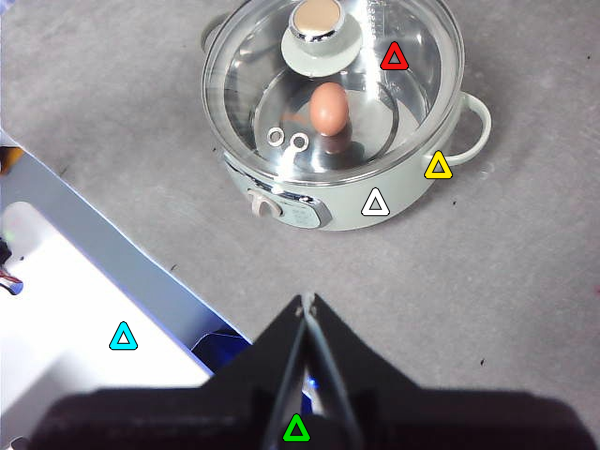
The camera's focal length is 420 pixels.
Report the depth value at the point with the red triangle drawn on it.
44.3 centimeters
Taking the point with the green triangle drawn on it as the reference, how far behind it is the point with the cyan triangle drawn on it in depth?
39.6 centimeters
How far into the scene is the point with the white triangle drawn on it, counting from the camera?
39.0 centimeters
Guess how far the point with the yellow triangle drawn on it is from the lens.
36.1 centimeters
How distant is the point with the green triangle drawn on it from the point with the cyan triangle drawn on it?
45.3 centimeters
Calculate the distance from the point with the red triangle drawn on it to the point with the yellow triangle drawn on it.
15.1 centimeters
